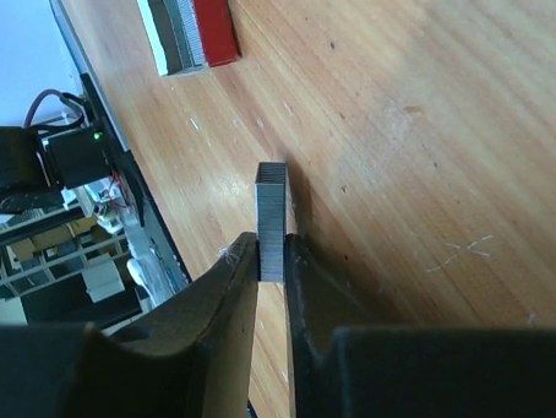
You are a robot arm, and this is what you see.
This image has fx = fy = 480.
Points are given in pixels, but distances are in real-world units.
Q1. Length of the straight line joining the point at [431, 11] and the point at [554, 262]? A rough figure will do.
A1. 4 cm

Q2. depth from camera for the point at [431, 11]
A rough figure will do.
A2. Around 7 cm.

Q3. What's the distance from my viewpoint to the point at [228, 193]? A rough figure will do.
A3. 20 cm or so.

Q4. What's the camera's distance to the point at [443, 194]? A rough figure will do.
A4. That's 8 cm.

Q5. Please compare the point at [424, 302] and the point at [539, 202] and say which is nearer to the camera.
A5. That would be the point at [539, 202].

